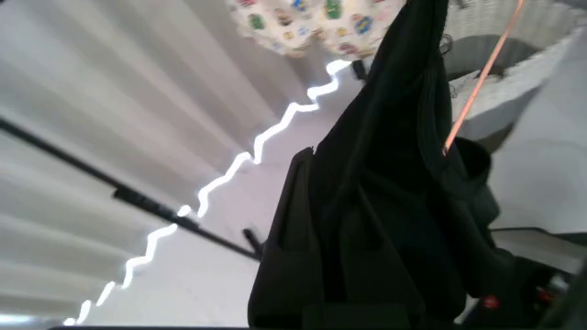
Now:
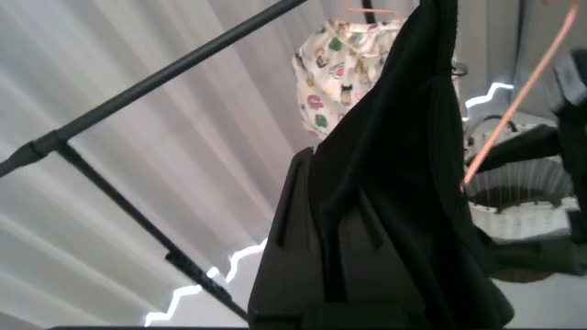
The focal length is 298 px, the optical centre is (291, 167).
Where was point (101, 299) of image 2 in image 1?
[72, 256]
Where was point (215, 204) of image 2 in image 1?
[168, 141]
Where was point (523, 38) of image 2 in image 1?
out of view
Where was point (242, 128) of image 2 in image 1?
[176, 51]
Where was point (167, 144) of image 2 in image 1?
[92, 80]
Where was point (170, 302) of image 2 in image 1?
[146, 245]
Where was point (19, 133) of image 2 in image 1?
out of view
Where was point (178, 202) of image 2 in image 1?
[125, 144]
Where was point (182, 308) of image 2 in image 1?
[161, 249]
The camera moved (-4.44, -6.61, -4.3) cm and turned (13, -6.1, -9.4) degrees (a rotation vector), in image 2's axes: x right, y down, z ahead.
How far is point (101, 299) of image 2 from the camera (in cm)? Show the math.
Match in image 1: (72, 256)
Lens distortion: small
With the camera's turn undone = (72, 256) rotated by (-13, 6.1, 9.4) degrees = (85, 290)
Shift in x = 85 − 101 = -16 px
Pixels from centre = 85 − 291 = -206 px
Depth = (focal length × move right − pixels from centre × move ahead) ÷ shift = (298 × (-4.44) − (-206) × (-4.3)) ÷ (-16) = (-1323.12 − 885.8) ÷ (-16) = -2208.92 ÷ (-16) = 138.1 cm
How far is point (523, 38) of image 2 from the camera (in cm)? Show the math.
Match in image 1: out of view, so can't triangulate
Depth ≈ 144.8 cm
